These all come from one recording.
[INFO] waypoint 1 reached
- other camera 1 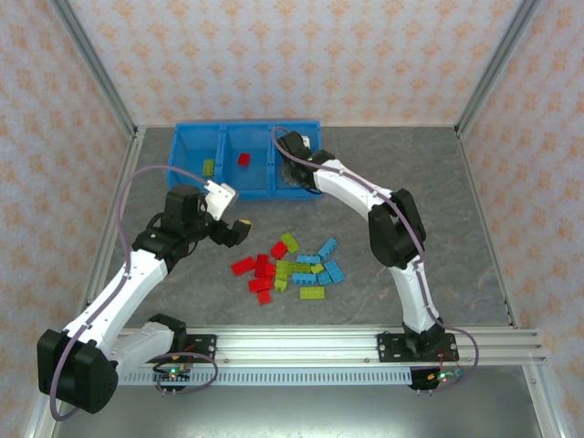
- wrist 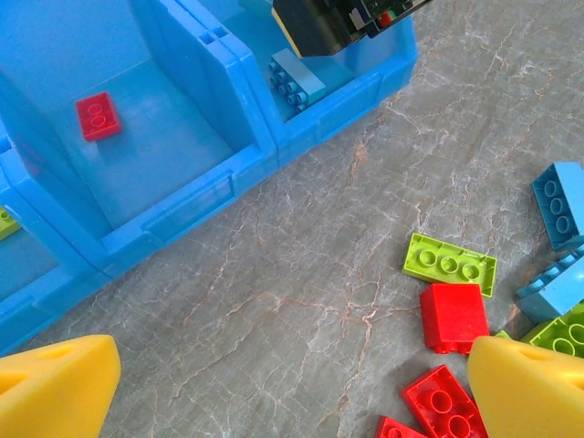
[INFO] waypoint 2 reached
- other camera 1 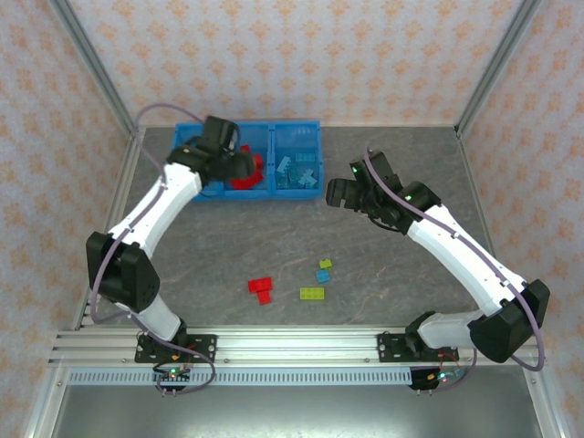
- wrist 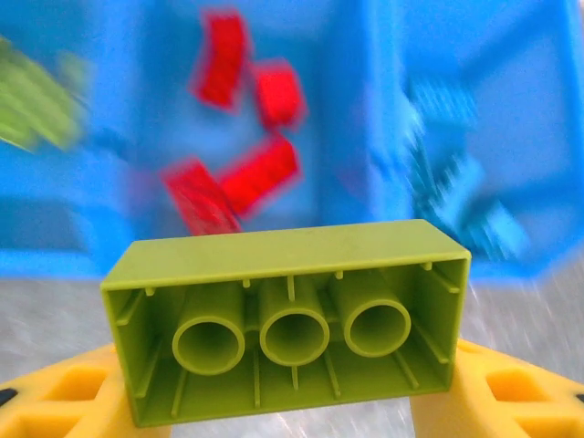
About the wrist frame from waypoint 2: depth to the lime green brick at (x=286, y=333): 75 millimetres
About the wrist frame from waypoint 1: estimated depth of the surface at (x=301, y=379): 249 millimetres
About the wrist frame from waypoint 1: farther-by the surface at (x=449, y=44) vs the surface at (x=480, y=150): 64 millimetres
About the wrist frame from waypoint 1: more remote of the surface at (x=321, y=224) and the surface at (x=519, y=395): the surface at (x=321, y=224)
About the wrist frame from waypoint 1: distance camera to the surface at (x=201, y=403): 245 millimetres
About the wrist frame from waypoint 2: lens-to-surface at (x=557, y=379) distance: 67 millimetres
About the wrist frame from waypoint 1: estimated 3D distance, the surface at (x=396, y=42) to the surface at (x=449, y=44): 131 millimetres
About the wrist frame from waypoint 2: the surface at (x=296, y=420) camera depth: 280 millimetres
